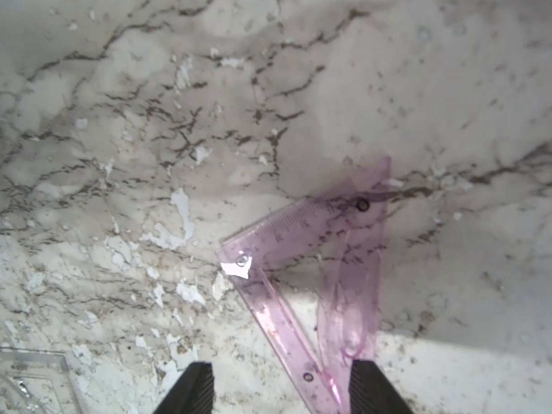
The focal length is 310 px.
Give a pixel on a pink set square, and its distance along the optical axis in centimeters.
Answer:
(321, 277), 10.9 centimeters

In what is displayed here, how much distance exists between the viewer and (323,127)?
9.5cm

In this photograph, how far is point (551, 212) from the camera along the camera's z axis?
0.283 feet

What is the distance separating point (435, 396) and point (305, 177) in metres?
0.088

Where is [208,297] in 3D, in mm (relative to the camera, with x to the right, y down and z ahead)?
(-27, 34, 123)

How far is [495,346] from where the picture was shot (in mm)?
101

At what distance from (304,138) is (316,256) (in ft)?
0.125

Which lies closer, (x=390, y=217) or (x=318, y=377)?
(x=390, y=217)

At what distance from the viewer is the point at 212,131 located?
103 millimetres

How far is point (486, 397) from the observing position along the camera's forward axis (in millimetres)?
106

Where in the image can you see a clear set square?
(43, 391)

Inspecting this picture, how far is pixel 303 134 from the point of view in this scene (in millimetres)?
96

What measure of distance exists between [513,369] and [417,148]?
77mm

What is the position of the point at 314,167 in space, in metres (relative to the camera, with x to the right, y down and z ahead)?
(0.012, -0.012, 0.099)

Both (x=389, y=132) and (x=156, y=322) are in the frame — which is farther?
(x=156, y=322)

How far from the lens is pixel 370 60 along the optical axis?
8.7 centimetres

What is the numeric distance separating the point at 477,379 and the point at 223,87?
12.5cm

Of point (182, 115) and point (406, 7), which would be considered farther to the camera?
point (182, 115)

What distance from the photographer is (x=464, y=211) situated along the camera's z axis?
9.2 cm
